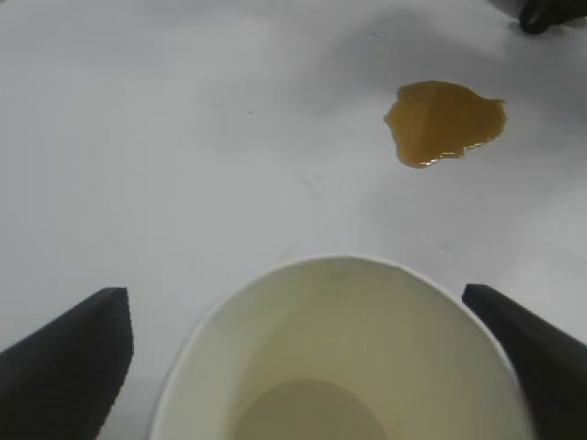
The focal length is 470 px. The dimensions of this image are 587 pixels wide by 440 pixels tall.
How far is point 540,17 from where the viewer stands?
277 millimetres

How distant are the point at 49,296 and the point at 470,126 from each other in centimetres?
20.5

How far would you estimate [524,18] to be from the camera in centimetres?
28.3

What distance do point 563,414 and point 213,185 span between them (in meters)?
0.16

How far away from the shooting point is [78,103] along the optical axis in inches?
9.34

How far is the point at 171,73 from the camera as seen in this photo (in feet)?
0.82

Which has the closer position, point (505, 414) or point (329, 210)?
point (505, 414)

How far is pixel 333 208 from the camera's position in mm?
210

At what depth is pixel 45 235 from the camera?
0.20 meters

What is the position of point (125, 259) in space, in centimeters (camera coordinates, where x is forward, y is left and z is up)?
(19.2, 7.0, -2.1)

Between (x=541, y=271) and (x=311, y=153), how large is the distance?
112 mm

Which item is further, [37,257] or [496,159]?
[496,159]

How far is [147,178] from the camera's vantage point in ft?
0.70

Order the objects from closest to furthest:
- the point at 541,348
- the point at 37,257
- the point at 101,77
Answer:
the point at 541,348
the point at 37,257
the point at 101,77

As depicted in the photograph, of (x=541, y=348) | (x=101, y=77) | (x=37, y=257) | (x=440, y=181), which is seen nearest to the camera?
(x=541, y=348)

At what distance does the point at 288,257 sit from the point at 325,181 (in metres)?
0.04

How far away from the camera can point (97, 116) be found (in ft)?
0.77

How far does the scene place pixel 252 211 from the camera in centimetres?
20.8

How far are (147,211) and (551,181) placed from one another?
185mm

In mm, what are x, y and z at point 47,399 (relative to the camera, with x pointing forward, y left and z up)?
(85, 45, -34)

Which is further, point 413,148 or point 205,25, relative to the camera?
point 205,25

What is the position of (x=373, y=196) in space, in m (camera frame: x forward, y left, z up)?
(0.215, -0.034, 0.005)

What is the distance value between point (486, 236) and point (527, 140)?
2.51 inches
